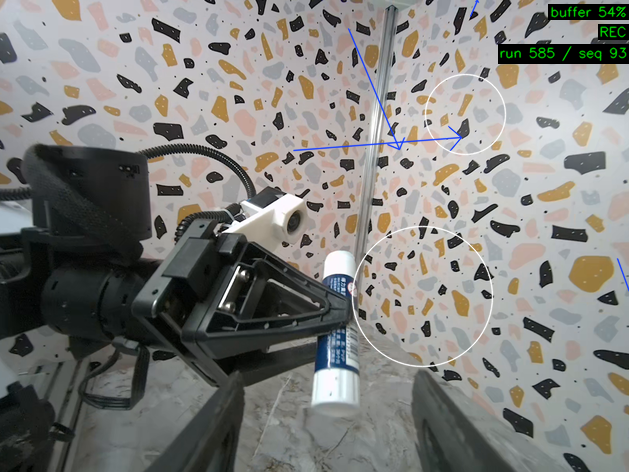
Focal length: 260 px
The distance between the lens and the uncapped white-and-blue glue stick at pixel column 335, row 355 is 140 mm.
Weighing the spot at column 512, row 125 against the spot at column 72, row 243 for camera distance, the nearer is the spot at column 72, row 243.
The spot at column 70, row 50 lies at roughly 513 mm from the camera.
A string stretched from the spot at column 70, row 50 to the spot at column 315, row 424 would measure 790 mm.
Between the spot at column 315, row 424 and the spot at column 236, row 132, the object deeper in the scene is the spot at column 236, row 132.
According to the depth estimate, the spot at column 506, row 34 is 570 mm from the camera.
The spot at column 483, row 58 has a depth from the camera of 610 mm.
